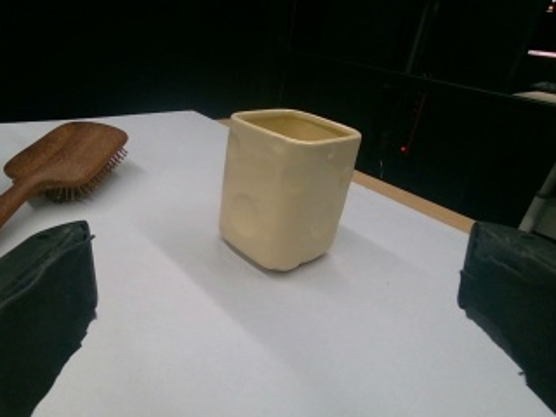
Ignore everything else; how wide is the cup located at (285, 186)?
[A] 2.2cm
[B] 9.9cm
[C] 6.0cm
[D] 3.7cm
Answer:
B
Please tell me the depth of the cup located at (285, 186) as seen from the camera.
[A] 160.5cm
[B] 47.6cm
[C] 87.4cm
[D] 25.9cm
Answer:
D
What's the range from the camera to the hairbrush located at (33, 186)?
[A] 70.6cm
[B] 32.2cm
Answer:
B
